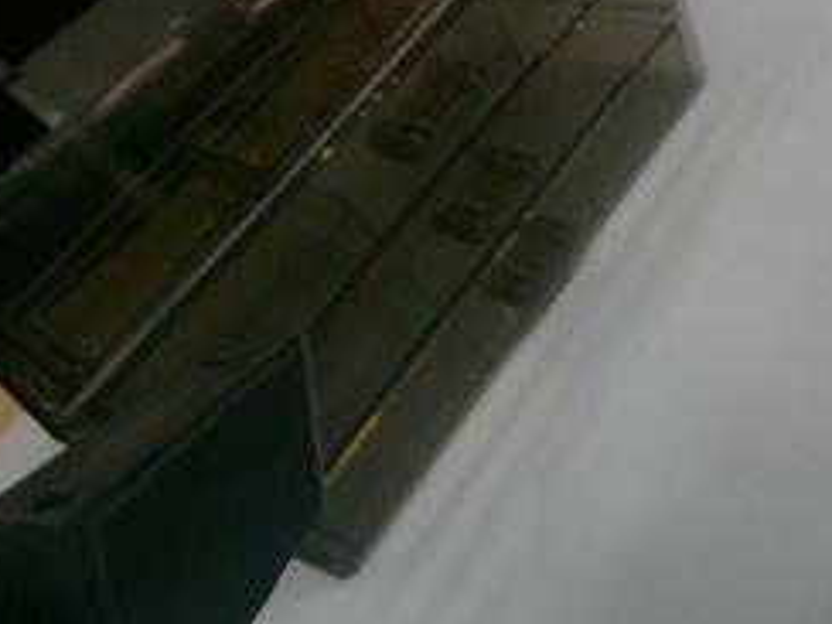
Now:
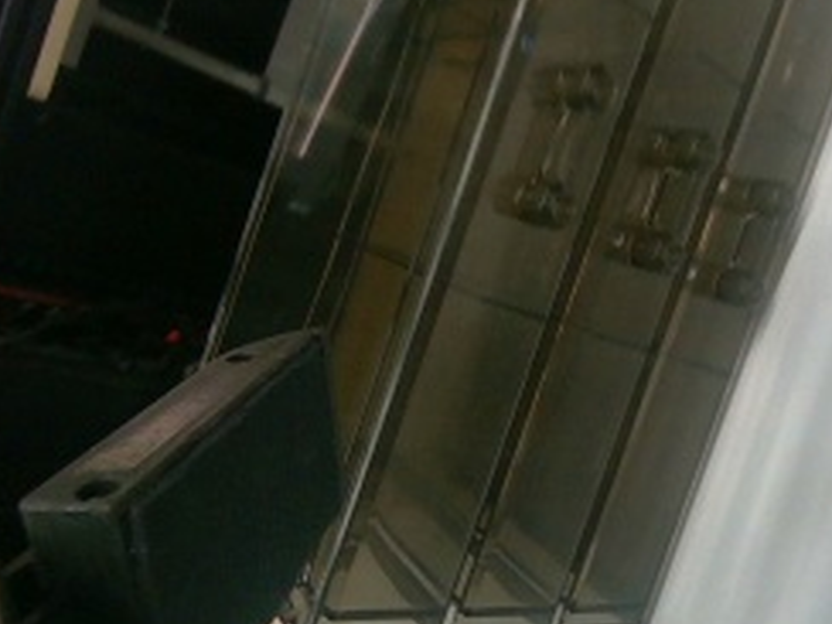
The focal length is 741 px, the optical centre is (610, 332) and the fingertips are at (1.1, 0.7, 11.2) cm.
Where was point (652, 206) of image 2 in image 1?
[481, 197]
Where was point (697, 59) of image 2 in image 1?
[541, 110]
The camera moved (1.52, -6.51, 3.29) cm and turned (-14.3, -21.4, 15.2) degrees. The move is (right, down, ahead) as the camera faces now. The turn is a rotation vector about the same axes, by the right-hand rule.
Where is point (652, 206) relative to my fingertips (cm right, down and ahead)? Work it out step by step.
In image 1: (481, 197)
Lens distortion: small
Without the rotation = (481, 197) rotated by (14.3, 21.4, -15.2) degrees = (700, -2)
Parallax in y = -2 − 206 = -208 px
Pixels from centre = -2 − 332 = -334 px
Depth = (focal length × move down − pixels from centre × move ahead) ÷ parallax = (741 × (-6.51) − (-334) × 3.29) ÷ (-208) = (-4823.91 − (-1098.86)) ÷ (-208) = -3725.05 ÷ (-208) = 17.9 cm
Right of the camera = (x − centre x) × depth ÷ focal length = (652 − 610) × 17.9 ÷ 741 = 1.0 cm
Down from the camera = (y − centre y) × depth ÷ focal length = (206 − 332) × 17.9 ÷ 741 = -3.0 cm
From the fingertips = (right, down, depth) − fingertips = (1.0, -3.0, 17.9) − (1.1, 0.7, 11.2) = (-0.1, -3.7, 6.7) cm
Between the fingers? no
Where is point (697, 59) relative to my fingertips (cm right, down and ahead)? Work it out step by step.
In image 1: (541, 110)
Lens distortion: small
Without the rotation = (541, 110) rotated by (14.3, 21.4, -15.2) degrees = (737, -129)
Parallax in y = -129 − 59 = -188 px
Pixels from centre = -129 − 332 = -461 px
Depth = (focal length × move down − pixels from centre × move ahead) ÷ parallax = (741 × (-6.51) − (-461) × 3.29) ÷ (-188) = (-4823.91 − (-1516.69)) ÷ (-188) = -3307.22 ÷ (-188) = 17.6 cm
Right of the camera = (x − centre x) × depth ÷ focal length = (697 − 610) × 17.6 ÷ 741 = 2.1 cm
Down from the camera = (y − centre y) × depth ÷ focal length = (59 − 332) × 17.6 ÷ 741 = -6.5 cm
From the fingertips = (right, down, depth) − fingertips = (2.1, -6.5, 17.6) − (1.1, 0.7, 11.2) = (1.0, -7.2, 6.4) cm
Between the fingers? no
